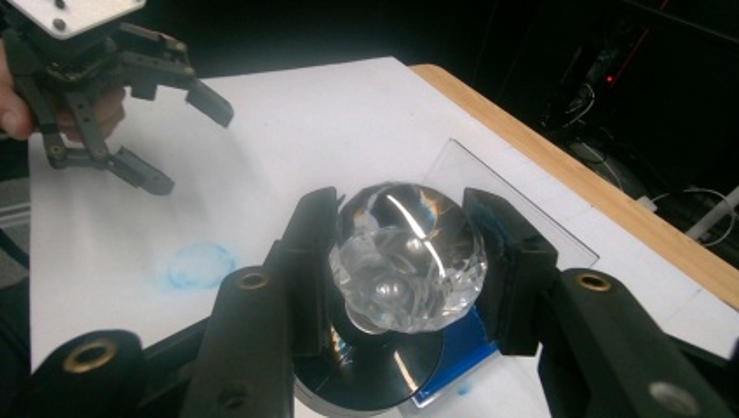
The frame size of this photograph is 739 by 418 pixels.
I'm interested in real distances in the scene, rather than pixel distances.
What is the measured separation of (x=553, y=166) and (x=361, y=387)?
480 millimetres

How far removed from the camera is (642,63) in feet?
5.362

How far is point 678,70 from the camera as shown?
1494 mm

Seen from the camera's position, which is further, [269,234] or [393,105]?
[393,105]

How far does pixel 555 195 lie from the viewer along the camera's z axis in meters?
0.422

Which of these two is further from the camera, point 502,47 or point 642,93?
point 642,93

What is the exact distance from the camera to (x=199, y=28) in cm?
92.1

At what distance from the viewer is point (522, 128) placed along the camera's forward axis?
1.851 feet

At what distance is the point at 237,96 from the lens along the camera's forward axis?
1.551 ft

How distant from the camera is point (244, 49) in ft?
3.423

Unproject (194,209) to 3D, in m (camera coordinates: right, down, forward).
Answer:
(-0.153, 0.001, 0.331)

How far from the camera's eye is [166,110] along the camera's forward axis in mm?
429

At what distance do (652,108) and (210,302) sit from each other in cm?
194.8

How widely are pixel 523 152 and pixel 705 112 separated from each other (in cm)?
141.4

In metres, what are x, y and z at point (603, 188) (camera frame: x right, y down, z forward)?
(0.297, -0.025, 0.475)

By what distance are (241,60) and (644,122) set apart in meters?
1.670

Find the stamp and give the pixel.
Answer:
[405,262]
